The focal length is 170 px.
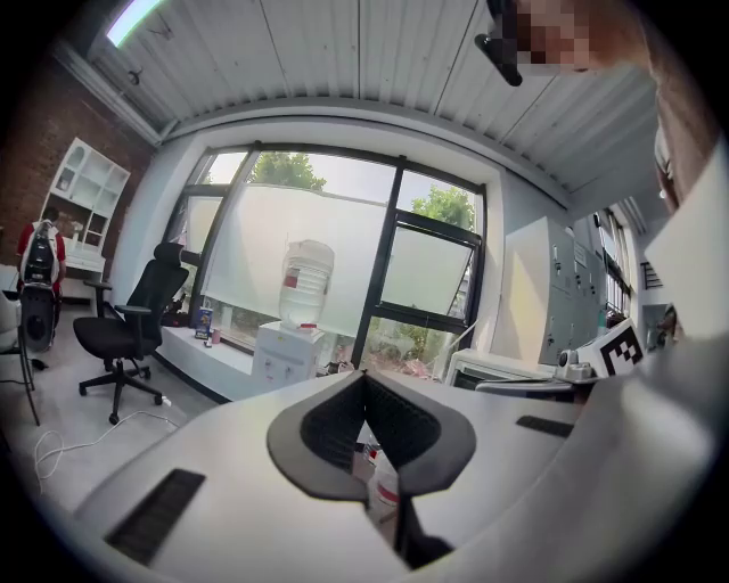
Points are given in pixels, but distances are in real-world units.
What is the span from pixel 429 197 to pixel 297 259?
4.728ft

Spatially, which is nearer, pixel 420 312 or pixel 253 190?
pixel 420 312

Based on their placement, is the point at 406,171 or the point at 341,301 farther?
the point at 406,171

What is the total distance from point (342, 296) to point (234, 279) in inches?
42.03

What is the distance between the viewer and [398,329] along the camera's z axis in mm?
1487

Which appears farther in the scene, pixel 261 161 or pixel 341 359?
pixel 261 161

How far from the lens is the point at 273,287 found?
4.648 feet

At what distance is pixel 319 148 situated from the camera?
1518 mm

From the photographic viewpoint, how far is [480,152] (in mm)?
1205

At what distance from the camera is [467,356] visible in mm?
485

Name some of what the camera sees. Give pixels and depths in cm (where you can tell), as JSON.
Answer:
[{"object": "dispenser", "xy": [286, 352], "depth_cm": 75.6}, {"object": "clear bottle", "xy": [305, 284]}]

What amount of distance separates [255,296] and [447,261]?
70.05 inches

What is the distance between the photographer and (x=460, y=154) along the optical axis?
1.222 meters

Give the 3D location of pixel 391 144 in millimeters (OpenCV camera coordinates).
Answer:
(265, -1384, 1351)

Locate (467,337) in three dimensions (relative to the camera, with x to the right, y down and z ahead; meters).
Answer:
(0.900, 0.427, 1.330)

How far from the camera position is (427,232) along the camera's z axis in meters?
1.471

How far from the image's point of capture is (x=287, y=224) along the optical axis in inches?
57.76

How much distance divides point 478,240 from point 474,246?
0.070 meters
